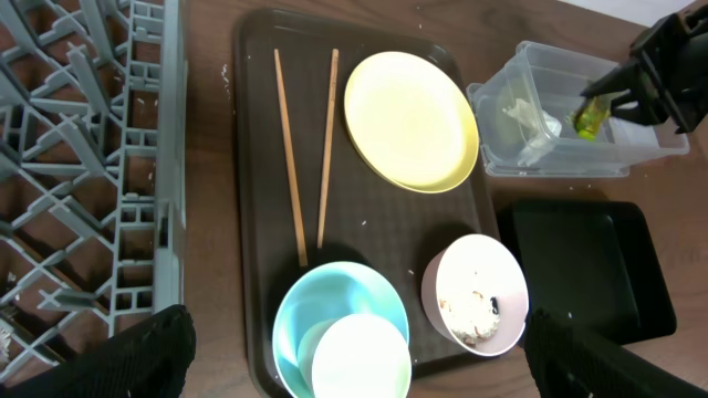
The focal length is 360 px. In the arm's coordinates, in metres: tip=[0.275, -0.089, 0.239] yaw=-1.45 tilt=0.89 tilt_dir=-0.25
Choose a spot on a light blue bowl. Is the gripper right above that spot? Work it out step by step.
Light blue bowl: pixel (343, 289)
Spot straight below the gripper: (236, 328)
Error right in the image: about 0.089 m
Error up in the image: about 0.036 m
Image right, in the arm's axes = (cos(yaw), sin(yaw)) = (cos(-1.45), sin(-1.45)) = (0.121, -0.993)
Image up, in the arm's axes = (-sin(yaw), cos(yaw)) = (0.993, 0.121)
Move = error right * image right + error up * image up = 0.089 * (0.121, -0.993) + 0.036 * (0.993, 0.121) = (0.047, -0.084) m
Goal = tip + move = (0.275, -0.089) + (0.047, -0.084) = (0.322, -0.173) m
Length of the move = sqrt(0.047^2 + (-0.084)^2) = 0.096 m
Lined up (within 0.02 m)? 0.096 >= 0.02, so no
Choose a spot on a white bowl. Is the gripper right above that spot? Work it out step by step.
White bowl: pixel (476, 254)
Spot straight below the gripper: (236, 328)
Error right in the image: about 0.241 m
Error up in the image: about 0.079 m
Image right, in the arm's axes = (cos(yaw), sin(yaw)) = (cos(-1.45), sin(-1.45)) = (0.121, -0.993)
Image up, in the arm's axes = (-sin(yaw), cos(yaw)) = (0.993, 0.121)
Move = error right * image right + error up * image up = 0.241 * (0.121, -0.993) + 0.079 * (0.993, 0.121) = (0.108, -0.230) m
Goal = tip + move = (0.275, -0.089) + (0.108, -0.230) = (0.383, -0.319) m
Length of the move = sqrt(0.108^2 + (-0.230)^2) = 0.254 m
Lined up (within 0.02 m)? 0.254 >= 0.02, so no
